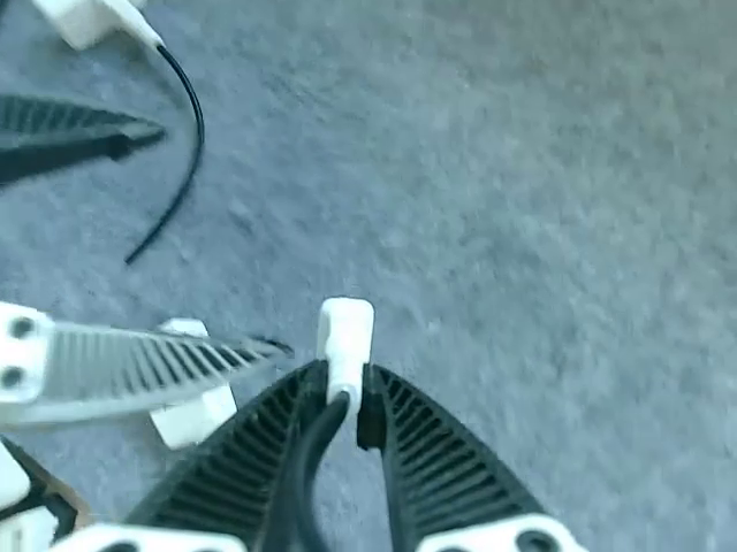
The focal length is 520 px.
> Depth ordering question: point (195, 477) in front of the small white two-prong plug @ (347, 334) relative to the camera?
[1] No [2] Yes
2
